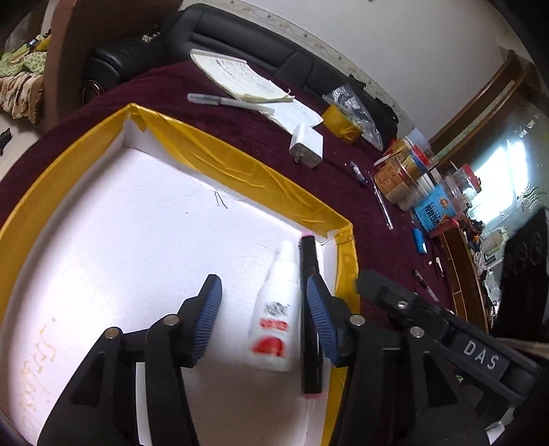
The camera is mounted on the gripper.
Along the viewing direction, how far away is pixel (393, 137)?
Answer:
129.0 cm
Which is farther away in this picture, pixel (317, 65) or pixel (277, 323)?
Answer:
pixel (317, 65)
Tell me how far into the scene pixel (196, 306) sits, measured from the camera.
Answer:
8.7 cm
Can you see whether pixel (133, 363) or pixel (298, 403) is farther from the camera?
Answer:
pixel (298, 403)
